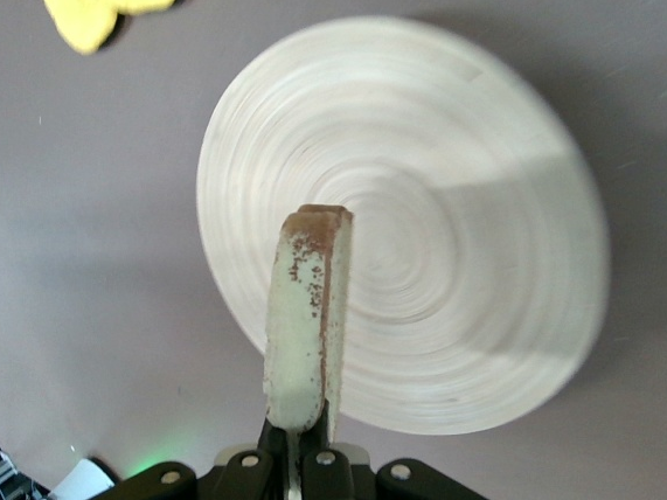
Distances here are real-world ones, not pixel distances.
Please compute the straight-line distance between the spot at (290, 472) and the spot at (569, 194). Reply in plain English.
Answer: I'd say 8.0 inches.
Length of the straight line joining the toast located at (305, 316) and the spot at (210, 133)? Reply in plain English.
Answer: I'd say 9.0 inches.
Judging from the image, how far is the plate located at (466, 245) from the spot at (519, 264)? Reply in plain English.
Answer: I get 1.4 inches.
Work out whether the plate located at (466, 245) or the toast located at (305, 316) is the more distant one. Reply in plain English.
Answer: The plate is further away.
